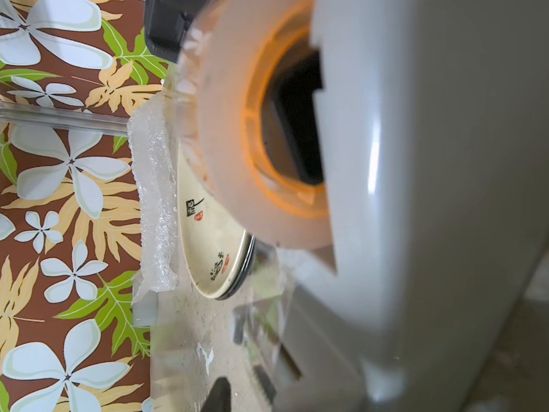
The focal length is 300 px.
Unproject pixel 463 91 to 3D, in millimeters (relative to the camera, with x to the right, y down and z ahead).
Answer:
(25, -14, 43)

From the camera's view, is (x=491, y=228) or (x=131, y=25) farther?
(x=131, y=25)

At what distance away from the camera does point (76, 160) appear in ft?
2.54

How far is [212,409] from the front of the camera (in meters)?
0.07

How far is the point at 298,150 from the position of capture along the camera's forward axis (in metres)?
0.05

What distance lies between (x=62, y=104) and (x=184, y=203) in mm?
680

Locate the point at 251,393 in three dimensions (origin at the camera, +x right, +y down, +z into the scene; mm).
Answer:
(-14, 109, 183)

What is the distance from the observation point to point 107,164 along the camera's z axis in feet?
2.66

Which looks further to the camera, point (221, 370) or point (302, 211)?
point (221, 370)

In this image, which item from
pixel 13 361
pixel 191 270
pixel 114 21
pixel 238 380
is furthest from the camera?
pixel 13 361

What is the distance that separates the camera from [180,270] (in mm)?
395

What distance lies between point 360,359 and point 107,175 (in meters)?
0.89

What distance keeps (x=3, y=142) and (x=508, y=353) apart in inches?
38.13

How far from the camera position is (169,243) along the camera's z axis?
1.375 ft

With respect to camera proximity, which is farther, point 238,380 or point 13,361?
point 13,361

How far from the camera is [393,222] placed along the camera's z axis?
0.158 ft

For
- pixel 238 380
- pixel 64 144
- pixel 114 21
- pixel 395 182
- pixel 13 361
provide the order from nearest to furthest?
1. pixel 395 182
2. pixel 238 380
3. pixel 114 21
4. pixel 13 361
5. pixel 64 144

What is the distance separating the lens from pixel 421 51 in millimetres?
39

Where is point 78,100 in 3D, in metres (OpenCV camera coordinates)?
(-0.471, -0.234, 0.710)

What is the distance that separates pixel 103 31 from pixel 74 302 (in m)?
0.59

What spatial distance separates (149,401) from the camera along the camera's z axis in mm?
780

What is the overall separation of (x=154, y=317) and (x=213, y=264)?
0.49m

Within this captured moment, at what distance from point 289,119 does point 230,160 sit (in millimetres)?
12
